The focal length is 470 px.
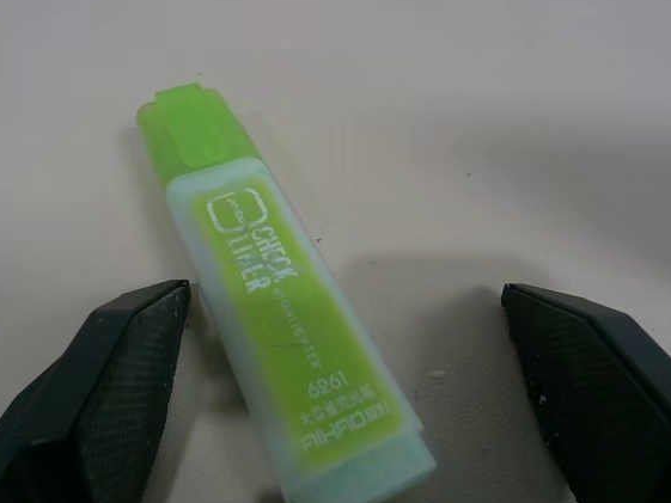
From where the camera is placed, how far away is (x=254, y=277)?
0.088 meters

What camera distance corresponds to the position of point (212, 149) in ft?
0.352

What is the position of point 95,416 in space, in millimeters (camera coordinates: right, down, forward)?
(-31, 21, 59)

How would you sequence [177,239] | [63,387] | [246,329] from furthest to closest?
[177,239] → [246,329] → [63,387]

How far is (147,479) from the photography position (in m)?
0.077

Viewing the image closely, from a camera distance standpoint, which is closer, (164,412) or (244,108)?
(164,412)

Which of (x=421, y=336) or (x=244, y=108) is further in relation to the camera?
(x=244, y=108)

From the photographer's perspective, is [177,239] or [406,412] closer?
[406,412]

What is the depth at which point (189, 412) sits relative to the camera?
8.9 cm

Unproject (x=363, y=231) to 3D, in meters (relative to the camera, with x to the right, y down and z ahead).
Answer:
(0.006, -0.005, 0.114)

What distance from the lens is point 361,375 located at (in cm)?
7.8

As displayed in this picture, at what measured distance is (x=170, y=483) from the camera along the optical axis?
0.265 ft

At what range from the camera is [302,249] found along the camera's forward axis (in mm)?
93

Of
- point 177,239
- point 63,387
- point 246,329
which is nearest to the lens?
point 63,387

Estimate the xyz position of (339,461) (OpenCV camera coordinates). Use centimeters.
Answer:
(0.1, 3.2, 7.0)

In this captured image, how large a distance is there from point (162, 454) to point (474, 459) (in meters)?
0.057

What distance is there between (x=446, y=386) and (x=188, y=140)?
0.078 m

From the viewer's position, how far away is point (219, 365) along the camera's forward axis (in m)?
0.096

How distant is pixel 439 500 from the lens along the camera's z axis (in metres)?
0.081

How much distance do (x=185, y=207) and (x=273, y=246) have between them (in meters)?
0.022

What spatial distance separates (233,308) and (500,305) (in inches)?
2.25

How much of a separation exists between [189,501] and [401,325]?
0.171ft
